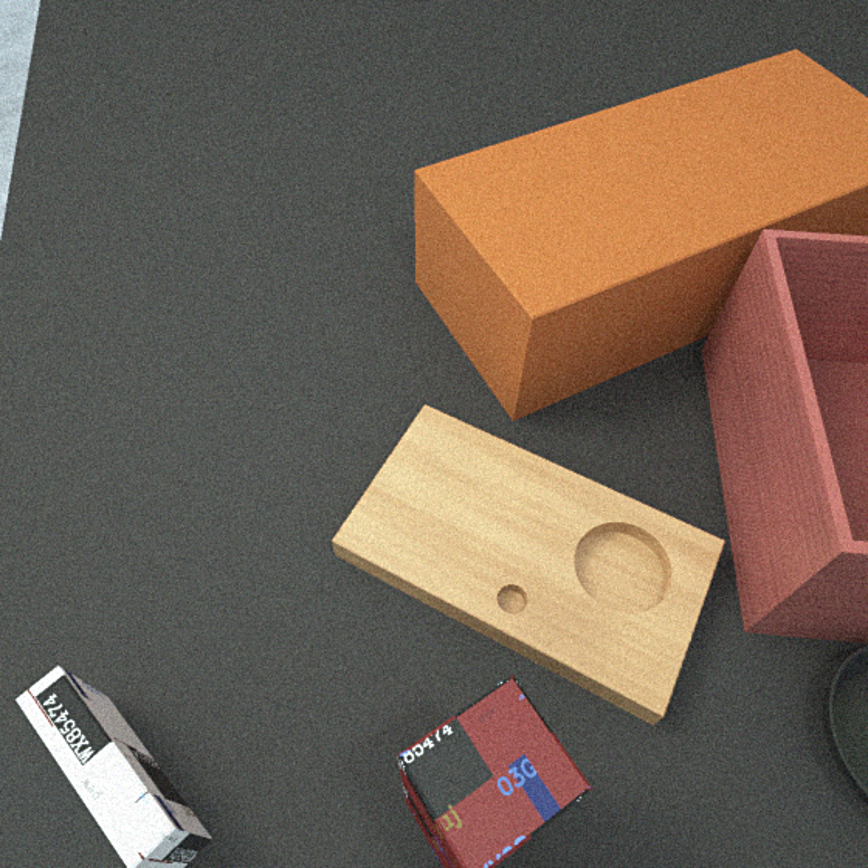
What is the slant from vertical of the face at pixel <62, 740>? 90 deg.
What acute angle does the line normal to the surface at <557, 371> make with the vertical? 90 deg.
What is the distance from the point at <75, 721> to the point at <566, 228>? 247 mm.
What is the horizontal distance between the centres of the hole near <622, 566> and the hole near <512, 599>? 45 mm.
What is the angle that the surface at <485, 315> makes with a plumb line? 0 deg.
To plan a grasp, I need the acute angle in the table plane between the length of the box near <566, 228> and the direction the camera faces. 61 deg.
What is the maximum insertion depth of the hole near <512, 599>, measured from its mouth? 7 mm.
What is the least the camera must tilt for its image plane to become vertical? 57 deg.
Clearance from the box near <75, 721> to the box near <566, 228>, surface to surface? 193 mm.
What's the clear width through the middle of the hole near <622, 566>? 37 mm.
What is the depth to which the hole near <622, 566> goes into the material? 9 mm.
